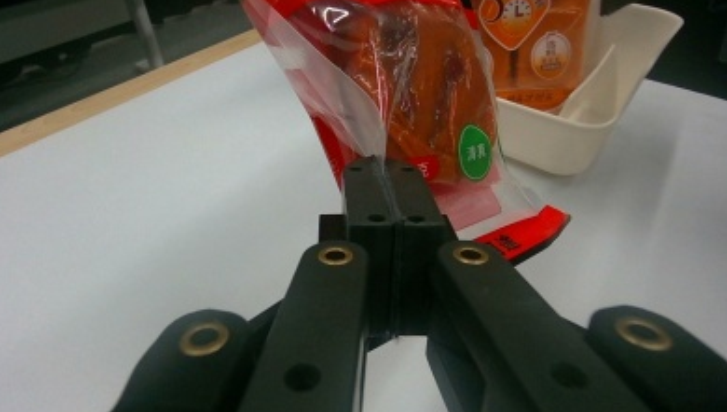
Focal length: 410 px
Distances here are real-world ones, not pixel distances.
direct distance pixel (49, 327)–pixel (724, 185) ... 46.5 cm.
depth at pixel (724, 185) ... 31.6 cm.
distance from camera to pixel (233, 12) ... 230.3 cm.
pixel (720, 323) camera depth ... 23.1 cm.
